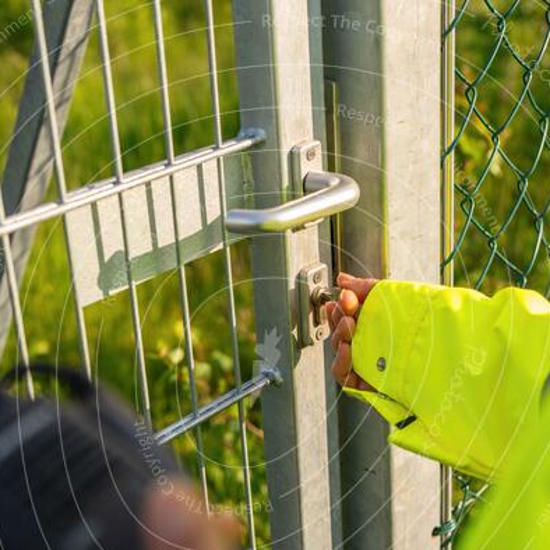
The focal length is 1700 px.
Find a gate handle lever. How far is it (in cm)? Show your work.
Pixel: (300, 208)
Edges: (231, 231), (358, 186)
Apparent size = √((358 - 231)² + (231 - 186)²) = 135 px
Actual size ≈ 12.5 cm
Depth = focal length · actual size / apparent size = 1700 · 12.5 / 135 = 157.4 cm
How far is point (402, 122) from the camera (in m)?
1.68
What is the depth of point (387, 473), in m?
1.81
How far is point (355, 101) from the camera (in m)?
1.65
